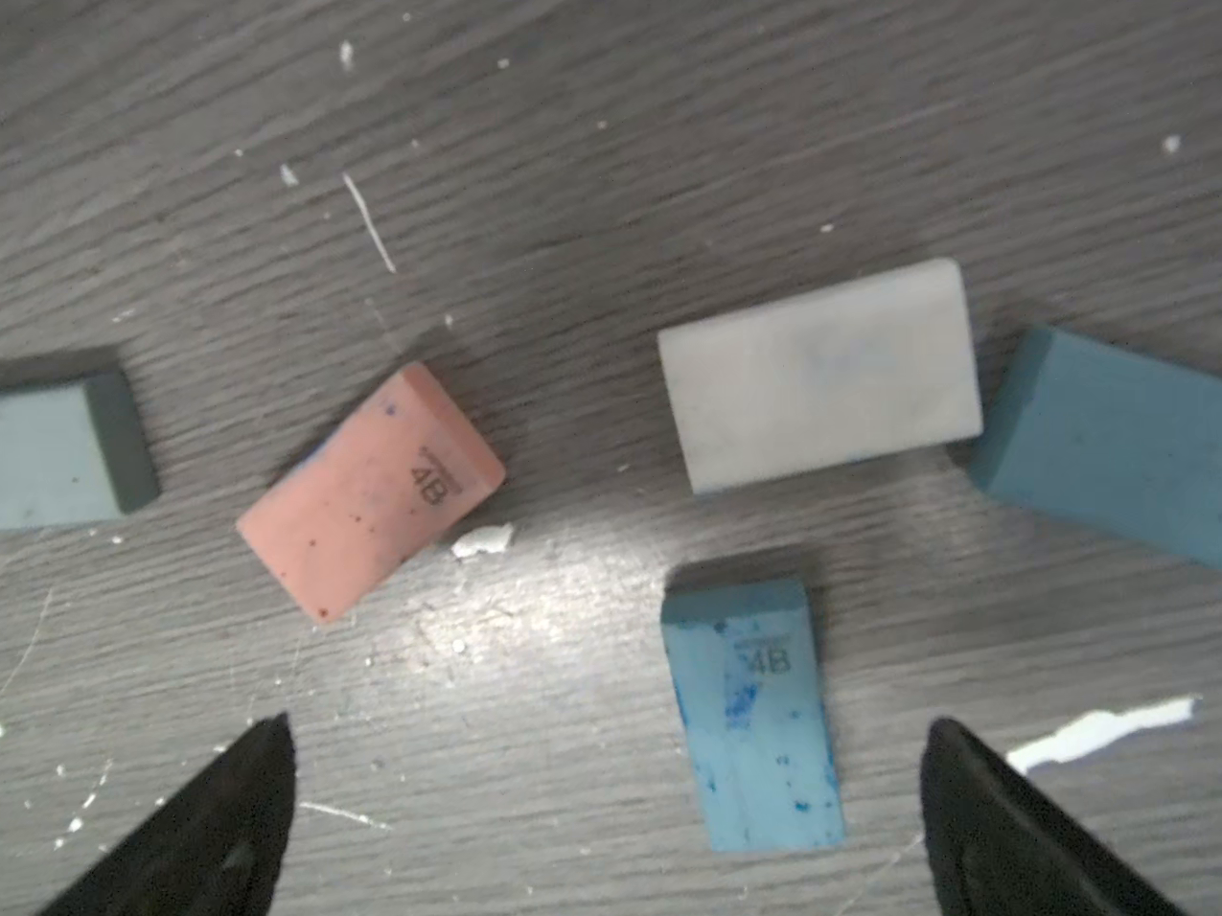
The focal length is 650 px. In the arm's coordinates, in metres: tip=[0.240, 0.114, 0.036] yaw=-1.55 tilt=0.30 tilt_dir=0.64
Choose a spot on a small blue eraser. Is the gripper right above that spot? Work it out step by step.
Small blue eraser: pixel (757, 719)
Where the gripper would land: (651, 639)
Gap right in the image ≈ 0.019 m
Gap up in the image ≈ -0.006 m
Image right, in the arm's axes = (cos(yaw), sin(yaw)) = (cos(-1.55), sin(-1.55)) = (0.021, -1.000)
Image up, in the arm's axes = (-sin(yaw), cos(yaw)) = (1.000, 0.021)
Move = gap right * image right + gap up * image up = 0.019 * (0.021, -1.000) + (-0.006) * (1.000, 0.021) = (-0.006, -0.019) m
New position = tip + move = (0.240, 0.114) + (-0.006, -0.019) = (0.234, 0.095) m
Distance to move = sqrt((-0.006)^2 + (-0.019)^2) = 0.01992 m
Lined up (within 0.02 m)? 0.01992 < 0.02, so yes
